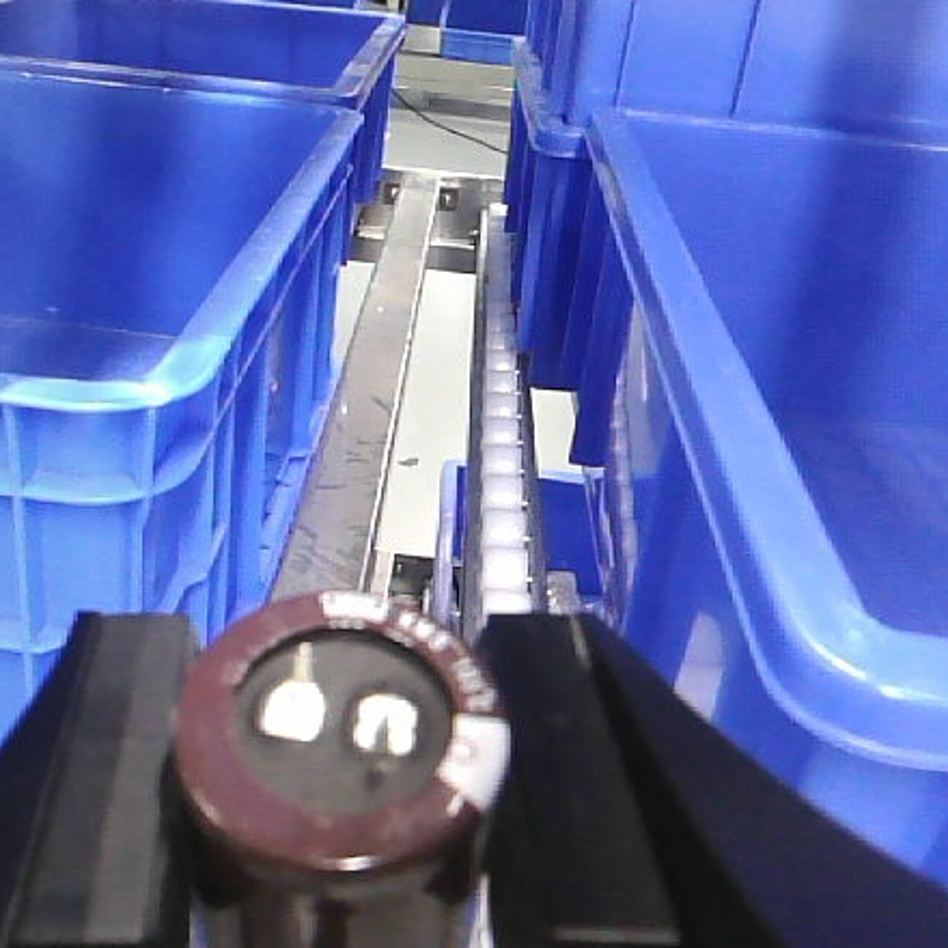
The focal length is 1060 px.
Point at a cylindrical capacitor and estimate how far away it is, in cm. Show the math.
Pixel: (343, 748)
Edges: (179, 772), (503, 772)
Apparent span = 503 - 179 = 324 px
Real span ≈ 2.5 cm
Depth = focal length · real span / apparent span = 1060 · 2.5 / 324 = 8.2 cm
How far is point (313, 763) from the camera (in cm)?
8.5
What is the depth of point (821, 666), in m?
0.189
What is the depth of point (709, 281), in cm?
61.5
